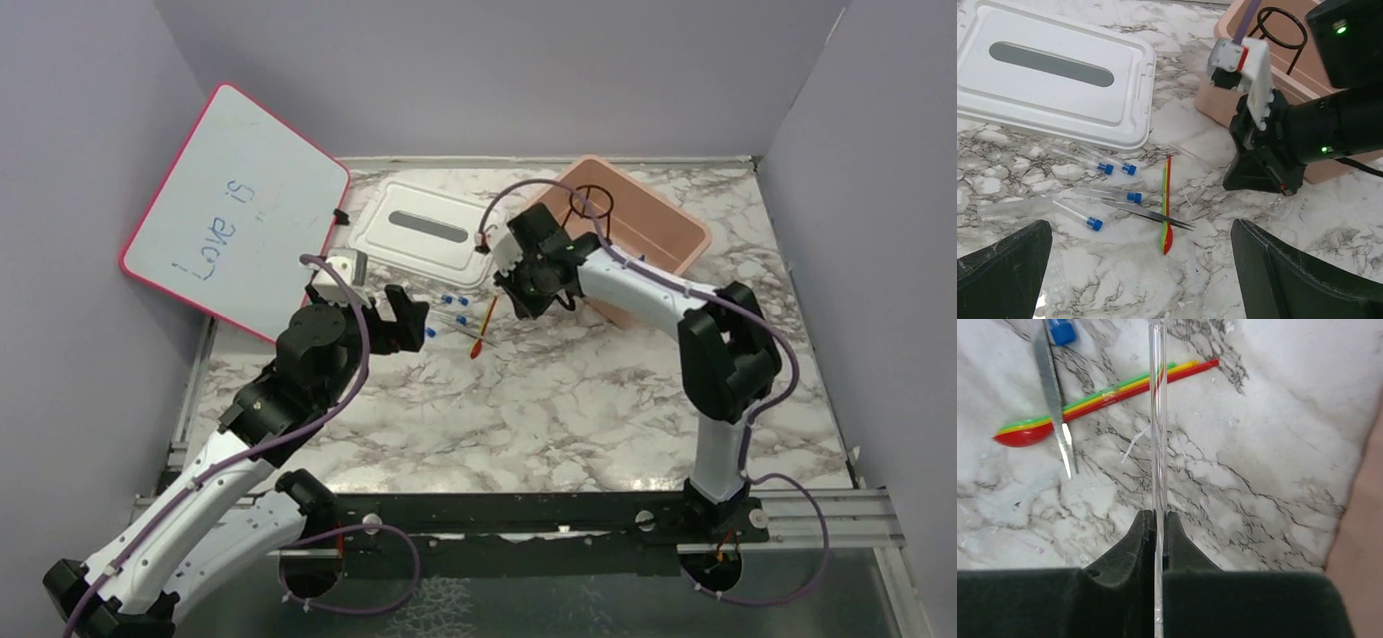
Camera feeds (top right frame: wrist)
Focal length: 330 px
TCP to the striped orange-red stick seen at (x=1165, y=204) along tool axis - 17.7 cm.
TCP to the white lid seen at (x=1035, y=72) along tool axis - 32.7 cm.
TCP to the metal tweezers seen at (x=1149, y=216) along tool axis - 15.8 cm.
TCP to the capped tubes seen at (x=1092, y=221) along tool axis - 13.8 cm.
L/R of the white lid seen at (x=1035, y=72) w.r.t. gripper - Left.
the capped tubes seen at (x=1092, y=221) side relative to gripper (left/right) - Left.
